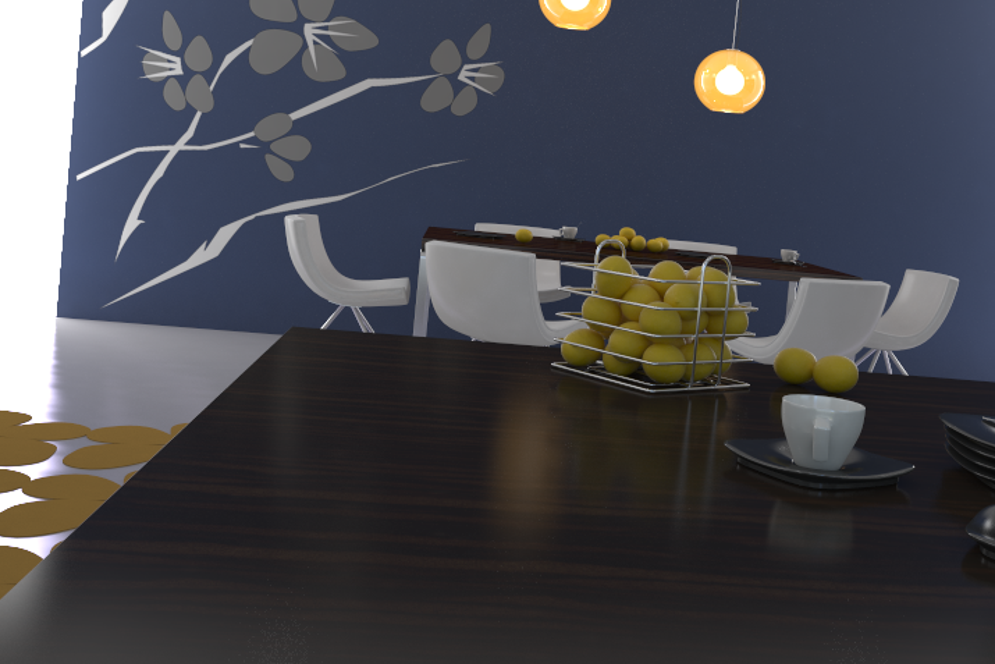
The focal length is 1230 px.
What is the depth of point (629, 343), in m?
1.562
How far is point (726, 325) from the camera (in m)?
1.620
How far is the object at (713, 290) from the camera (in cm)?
162.3
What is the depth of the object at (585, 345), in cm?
165.3
